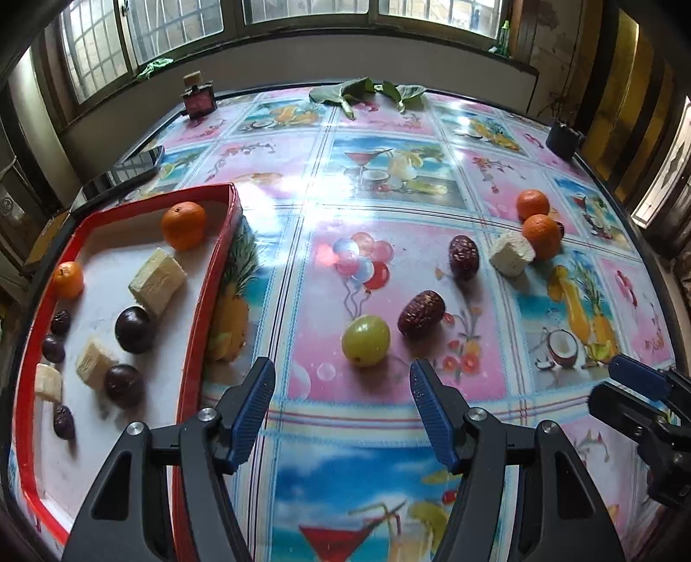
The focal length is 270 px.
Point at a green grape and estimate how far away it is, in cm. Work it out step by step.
Position in the image: (366, 340)
Opposite edges: (366, 315), (366, 366)
Size in the image = 366 - 315 = 51 px
True size ~ 2.5 cm
Distance = focal length * true size / size in the image = 270 * 2.5 / 51 = 13.2 cm
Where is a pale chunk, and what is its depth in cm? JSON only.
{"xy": [162, 276], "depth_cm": 13.7}
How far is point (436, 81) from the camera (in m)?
0.824
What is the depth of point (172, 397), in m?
0.121
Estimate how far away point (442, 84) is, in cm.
82.9
